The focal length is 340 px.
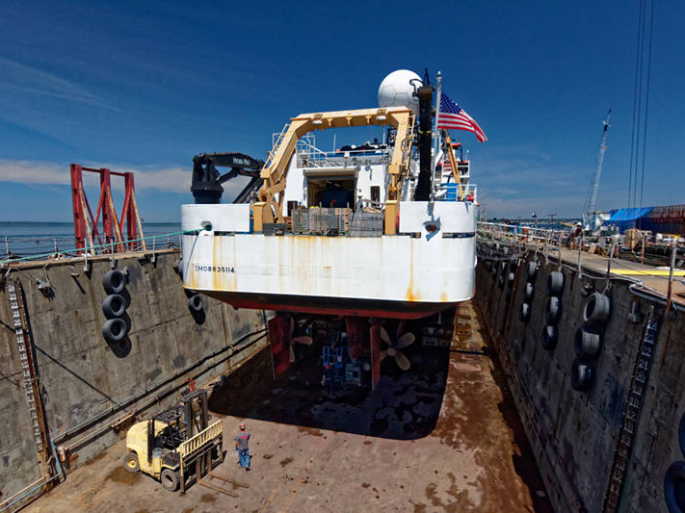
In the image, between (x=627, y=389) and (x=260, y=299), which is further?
(x=260, y=299)

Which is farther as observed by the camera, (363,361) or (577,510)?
(363,361)

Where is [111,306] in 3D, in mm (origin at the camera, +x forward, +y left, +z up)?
(11481, 7768, -1679)

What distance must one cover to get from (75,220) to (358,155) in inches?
590

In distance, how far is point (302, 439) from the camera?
1125 cm

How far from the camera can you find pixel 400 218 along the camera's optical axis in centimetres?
957

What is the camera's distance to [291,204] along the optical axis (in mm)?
13832

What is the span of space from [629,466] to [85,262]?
14.7 metres

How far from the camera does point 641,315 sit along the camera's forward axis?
21.8 feet

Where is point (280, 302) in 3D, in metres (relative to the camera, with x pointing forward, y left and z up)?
(10.91, 1.97, -1.47)

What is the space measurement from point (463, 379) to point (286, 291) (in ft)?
32.5

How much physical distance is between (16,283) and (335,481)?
10.3m

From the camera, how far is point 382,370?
1630cm

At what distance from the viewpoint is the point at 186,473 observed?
9.21m

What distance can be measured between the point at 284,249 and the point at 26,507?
9.27 metres

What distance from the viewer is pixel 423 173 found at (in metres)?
12.7

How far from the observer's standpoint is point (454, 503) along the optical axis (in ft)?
28.1

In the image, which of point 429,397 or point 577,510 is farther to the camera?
point 429,397

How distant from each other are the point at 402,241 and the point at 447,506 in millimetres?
6742

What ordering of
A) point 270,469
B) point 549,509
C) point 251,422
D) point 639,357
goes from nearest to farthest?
1. point 639,357
2. point 549,509
3. point 270,469
4. point 251,422

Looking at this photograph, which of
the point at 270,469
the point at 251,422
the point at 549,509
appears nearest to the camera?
the point at 549,509

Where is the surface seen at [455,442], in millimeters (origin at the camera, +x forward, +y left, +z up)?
(11015, -3625, -5978)

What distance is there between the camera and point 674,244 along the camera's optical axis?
5.97 metres
